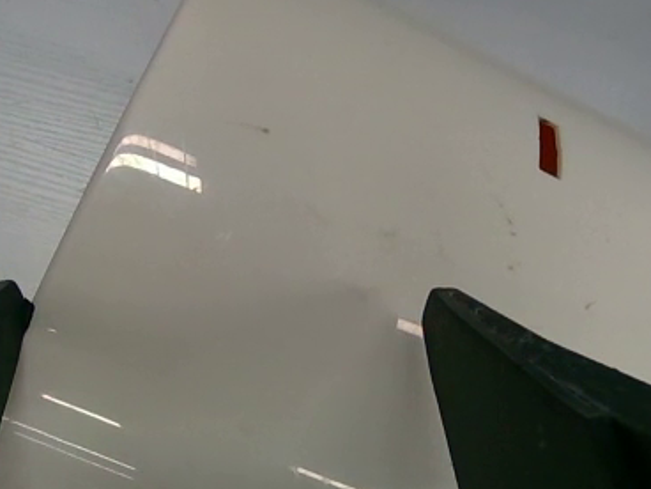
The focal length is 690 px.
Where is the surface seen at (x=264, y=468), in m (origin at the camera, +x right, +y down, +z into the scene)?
(-0.013, 0.045, 0.141)

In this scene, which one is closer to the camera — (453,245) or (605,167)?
(453,245)

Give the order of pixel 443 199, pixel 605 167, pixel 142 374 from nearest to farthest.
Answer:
pixel 142 374 → pixel 443 199 → pixel 605 167

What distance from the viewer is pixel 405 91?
0.532ft

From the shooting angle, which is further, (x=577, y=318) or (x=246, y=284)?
(x=577, y=318)

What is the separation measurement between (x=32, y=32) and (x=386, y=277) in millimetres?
321

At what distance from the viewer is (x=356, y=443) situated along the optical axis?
14.6 cm

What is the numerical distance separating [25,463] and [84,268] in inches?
1.61

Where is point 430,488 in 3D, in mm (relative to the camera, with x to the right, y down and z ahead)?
(22, 51, 151)

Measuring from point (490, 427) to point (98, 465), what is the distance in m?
0.076

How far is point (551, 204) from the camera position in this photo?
0.169 metres

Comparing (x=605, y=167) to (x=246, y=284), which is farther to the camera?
(x=605, y=167)

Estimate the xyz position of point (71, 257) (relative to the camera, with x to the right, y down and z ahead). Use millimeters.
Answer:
(-50, 3, 133)

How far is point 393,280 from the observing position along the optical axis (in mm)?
150

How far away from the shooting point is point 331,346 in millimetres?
144

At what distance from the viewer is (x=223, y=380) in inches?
5.47

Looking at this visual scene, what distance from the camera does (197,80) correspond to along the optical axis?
14.2cm

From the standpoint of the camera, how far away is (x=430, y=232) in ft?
0.506

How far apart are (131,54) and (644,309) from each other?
12.72 inches

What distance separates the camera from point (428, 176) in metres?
0.157

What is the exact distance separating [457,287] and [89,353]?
0.079 m

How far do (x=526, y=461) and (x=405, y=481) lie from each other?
5.0 cm

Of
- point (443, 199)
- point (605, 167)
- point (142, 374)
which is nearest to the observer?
point (142, 374)
